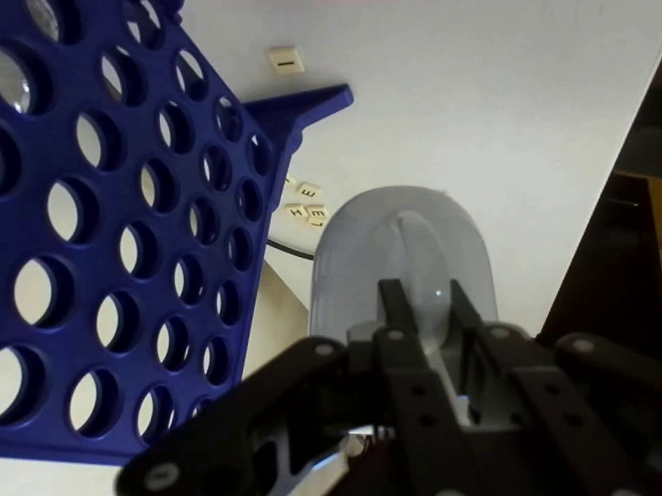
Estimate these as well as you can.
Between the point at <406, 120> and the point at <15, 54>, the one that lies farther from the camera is the point at <406, 120>.
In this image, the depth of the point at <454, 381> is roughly 14.3 centimeters.
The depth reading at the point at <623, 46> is 28.3 centimeters.
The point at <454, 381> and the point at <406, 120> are 24.9 centimeters apart.
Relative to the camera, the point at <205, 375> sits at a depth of 24.3 centimeters.
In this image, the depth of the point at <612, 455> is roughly 7.7 centimeters.
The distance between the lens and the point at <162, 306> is 22.1 centimeters.
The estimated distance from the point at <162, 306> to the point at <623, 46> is 28.1 centimeters.
